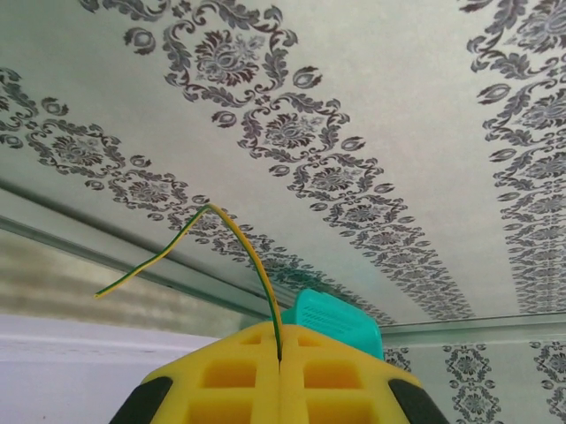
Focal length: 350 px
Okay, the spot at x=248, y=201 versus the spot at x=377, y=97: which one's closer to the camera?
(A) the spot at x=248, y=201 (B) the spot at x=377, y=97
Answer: B
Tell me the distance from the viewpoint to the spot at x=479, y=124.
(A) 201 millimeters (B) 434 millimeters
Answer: A
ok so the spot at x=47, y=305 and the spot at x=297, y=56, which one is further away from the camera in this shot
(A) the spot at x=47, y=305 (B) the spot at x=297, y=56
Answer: A
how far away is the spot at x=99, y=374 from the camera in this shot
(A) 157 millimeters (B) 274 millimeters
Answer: B
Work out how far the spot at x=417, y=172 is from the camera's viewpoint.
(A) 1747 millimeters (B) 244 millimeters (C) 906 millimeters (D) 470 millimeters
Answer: B
